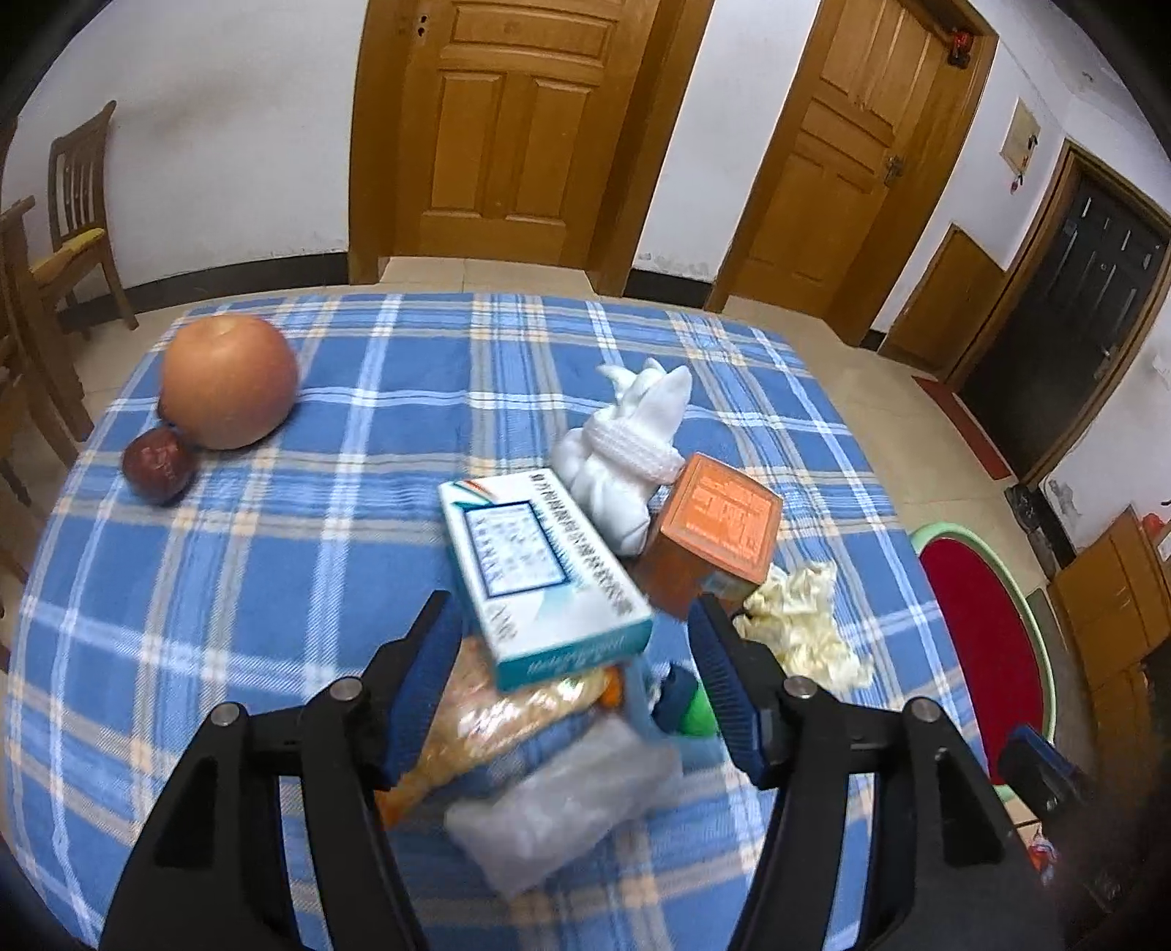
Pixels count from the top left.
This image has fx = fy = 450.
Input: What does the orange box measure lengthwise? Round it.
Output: 6 cm
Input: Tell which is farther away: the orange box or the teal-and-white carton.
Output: the orange box
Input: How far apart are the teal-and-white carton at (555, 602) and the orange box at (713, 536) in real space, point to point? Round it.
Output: 6 cm
